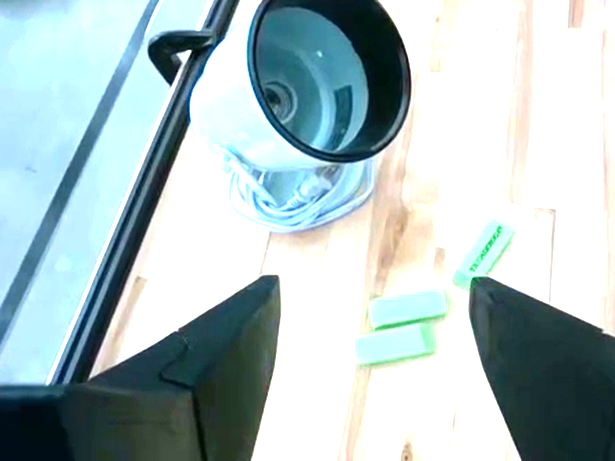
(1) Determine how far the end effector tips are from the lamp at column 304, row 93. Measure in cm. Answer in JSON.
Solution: {"result_cm": 27.1}
